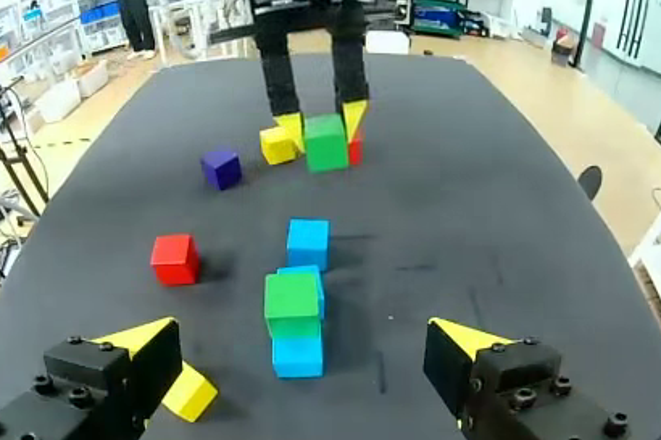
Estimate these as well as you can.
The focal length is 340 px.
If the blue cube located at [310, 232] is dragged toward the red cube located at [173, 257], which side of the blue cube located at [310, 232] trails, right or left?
right

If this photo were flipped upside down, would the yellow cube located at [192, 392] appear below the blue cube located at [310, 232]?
no

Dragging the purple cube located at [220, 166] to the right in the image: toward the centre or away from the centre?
toward the centre

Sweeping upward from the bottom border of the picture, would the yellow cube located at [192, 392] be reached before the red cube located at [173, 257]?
yes

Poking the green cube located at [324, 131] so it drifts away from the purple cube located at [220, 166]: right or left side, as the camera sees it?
left

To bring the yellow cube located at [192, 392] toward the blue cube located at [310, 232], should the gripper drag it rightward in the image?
yes

